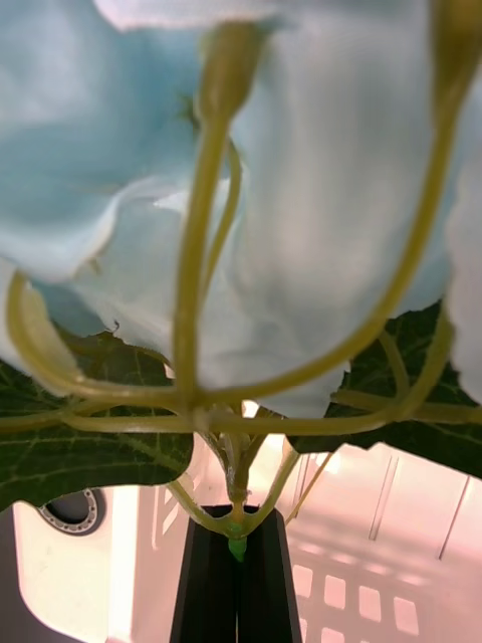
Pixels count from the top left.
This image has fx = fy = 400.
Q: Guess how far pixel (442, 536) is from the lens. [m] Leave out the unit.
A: 0.281
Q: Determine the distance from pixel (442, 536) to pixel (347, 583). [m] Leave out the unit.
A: 0.079
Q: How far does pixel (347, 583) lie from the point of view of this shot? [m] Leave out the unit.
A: 0.296
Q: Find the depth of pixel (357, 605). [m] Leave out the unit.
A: 0.282
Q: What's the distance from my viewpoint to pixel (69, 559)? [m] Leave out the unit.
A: 0.406
